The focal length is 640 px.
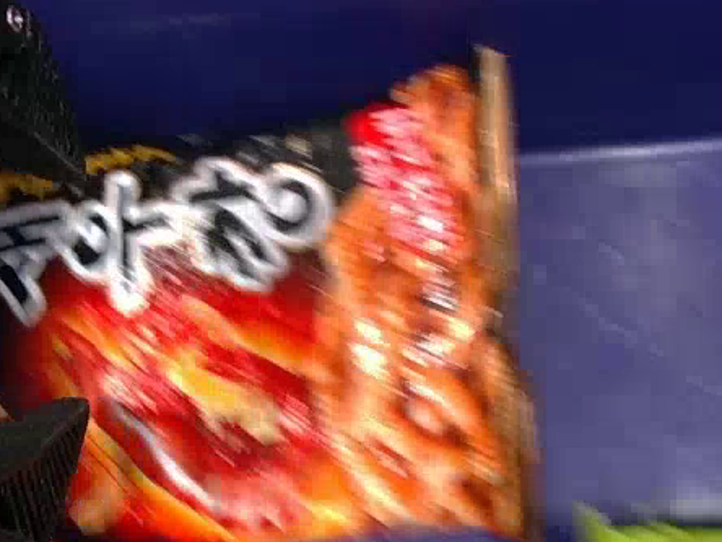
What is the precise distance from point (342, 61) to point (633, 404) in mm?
159

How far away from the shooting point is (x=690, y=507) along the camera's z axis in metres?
0.22

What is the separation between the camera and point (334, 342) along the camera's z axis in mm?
207

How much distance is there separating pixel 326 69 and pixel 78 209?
102 mm

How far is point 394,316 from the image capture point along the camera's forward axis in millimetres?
207

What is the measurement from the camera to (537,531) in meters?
0.22

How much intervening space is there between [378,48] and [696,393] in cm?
16.5

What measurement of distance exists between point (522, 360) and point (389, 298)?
6.6 centimetres

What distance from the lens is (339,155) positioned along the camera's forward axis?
21.5 cm

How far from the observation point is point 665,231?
0.26 m

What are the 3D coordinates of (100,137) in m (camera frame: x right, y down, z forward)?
(-0.104, -0.053, 0.250)

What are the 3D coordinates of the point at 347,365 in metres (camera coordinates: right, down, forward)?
(-0.005, 0.030, 0.206)

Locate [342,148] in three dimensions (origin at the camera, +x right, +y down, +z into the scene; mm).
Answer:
(-7, -41, 216)

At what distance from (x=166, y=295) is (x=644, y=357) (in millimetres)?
173

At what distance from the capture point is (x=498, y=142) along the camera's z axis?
0.22 metres

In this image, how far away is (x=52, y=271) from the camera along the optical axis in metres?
0.23

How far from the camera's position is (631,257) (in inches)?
10.00

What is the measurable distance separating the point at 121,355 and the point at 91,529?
0.204 ft
